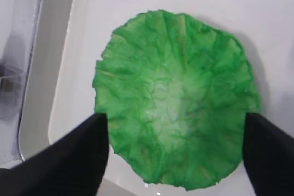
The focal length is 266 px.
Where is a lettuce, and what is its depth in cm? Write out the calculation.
Pixel: (175, 119)
Edges: (143, 180), (202, 22)
Apparent size = √((202 - 143)² + (180 - 22)²) = 169 px
Physical size ≈ 10.8 cm
Depth = focal length × physical size / apparent size = 266 × 10.8 / 169 = 17.0 cm
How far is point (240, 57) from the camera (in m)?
0.163
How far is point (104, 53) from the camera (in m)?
0.194
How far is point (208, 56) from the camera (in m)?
0.172
